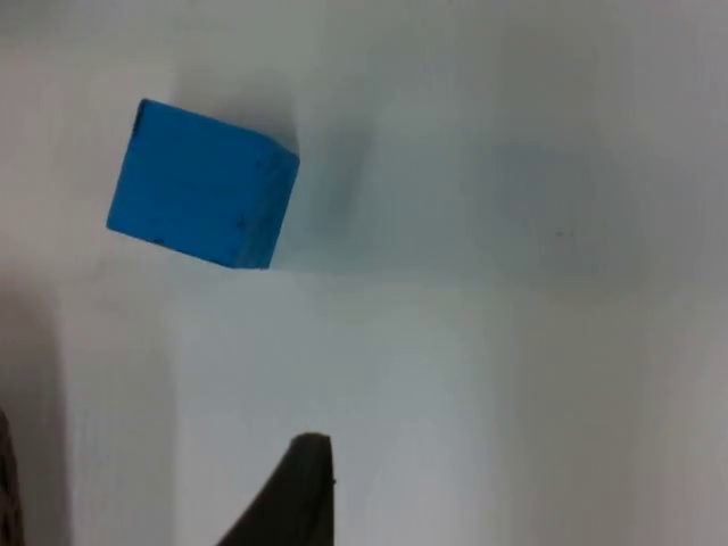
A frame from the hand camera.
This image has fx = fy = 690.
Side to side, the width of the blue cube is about 2.5 inches.
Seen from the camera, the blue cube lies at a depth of 9.4 inches.
